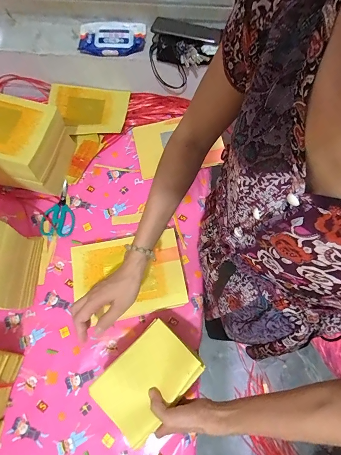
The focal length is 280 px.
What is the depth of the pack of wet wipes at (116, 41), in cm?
71.8
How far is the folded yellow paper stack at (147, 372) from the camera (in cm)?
46.5
